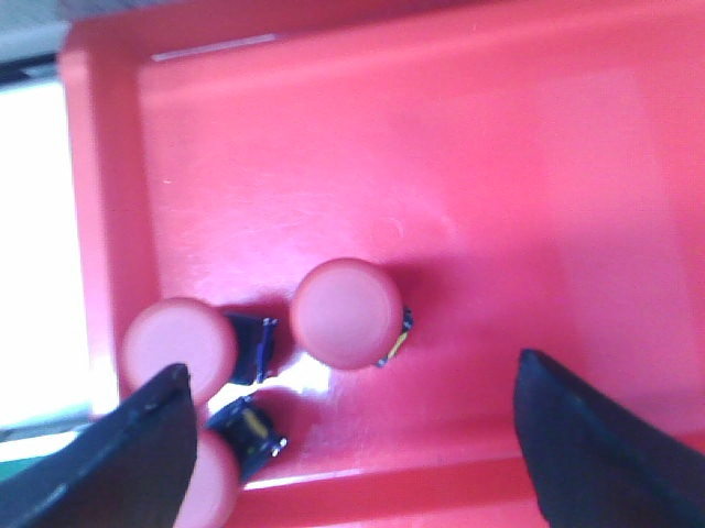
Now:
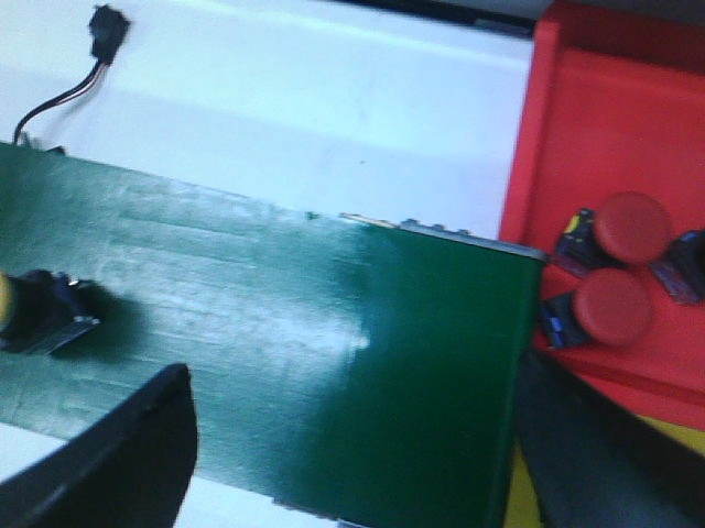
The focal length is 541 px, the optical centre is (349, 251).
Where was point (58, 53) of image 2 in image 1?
out of view
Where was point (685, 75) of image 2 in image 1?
[300, 41]
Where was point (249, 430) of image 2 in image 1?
out of view
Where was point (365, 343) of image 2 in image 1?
out of view
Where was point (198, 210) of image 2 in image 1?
out of view
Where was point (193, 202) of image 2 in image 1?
out of view
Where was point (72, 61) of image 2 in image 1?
out of view
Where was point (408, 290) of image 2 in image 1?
out of view
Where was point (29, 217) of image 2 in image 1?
out of view
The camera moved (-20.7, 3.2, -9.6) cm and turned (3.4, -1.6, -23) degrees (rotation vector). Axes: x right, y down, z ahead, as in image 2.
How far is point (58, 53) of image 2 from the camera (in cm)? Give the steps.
Match in image 1: out of view, so can't triangulate
Depth ~ 40.3 cm
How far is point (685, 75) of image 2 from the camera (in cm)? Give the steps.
Match in image 1: (300, 41)
Lens distortion: small
Corrected for the turn = (300, 41) rotated by (-3.4, 1.6, 23) degrees = (393, 77)
Parallax in x = 393 - 685 = -292 px
Pixels from centre = 393 - 349 = 44 px
Depth = (focal length * move right - pixels from centre * move ahead) / parallax = (541 * (-20.7) - 44 * (-9.6)) / (-292) = (-11198.7 - (-422.4)) / (-292) = -10776.3 / (-292) = 36.9 cm
